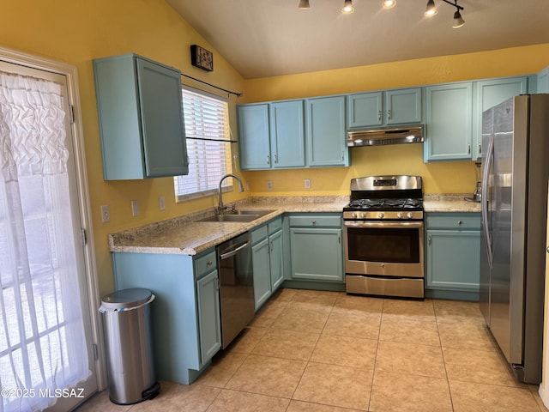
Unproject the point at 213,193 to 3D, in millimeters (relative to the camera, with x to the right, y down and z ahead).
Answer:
(-631, -128, 3988)

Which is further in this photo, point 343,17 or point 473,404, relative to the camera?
point 343,17

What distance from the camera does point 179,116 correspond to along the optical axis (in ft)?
9.51

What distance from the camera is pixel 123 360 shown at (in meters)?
2.33

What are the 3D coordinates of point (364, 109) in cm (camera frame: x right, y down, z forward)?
(95, -102, 408)

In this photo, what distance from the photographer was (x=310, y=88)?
14.9 ft

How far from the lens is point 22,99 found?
200 cm

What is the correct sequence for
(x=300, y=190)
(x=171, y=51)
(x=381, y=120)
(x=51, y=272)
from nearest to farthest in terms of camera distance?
1. (x=51, y=272)
2. (x=171, y=51)
3. (x=381, y=120)
4. (x=300, y=190)

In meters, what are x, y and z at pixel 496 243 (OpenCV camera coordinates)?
(1.52, 0.26, 2.67)

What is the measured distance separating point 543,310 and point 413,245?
1.48 metres

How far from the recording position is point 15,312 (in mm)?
1929

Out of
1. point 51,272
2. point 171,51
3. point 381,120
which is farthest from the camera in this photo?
point 381,120

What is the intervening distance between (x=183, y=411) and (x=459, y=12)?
366 cm

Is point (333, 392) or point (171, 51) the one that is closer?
point (333, 392)

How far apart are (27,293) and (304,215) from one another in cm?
269

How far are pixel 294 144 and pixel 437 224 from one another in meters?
1.72

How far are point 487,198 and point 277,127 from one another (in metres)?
2.36

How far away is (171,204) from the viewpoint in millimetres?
3311

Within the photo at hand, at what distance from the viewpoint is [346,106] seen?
13.6 ft

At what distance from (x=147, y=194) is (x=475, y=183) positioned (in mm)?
3334

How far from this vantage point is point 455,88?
12.5 ft

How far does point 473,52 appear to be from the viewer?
3988mm

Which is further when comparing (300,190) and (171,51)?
(300,190)
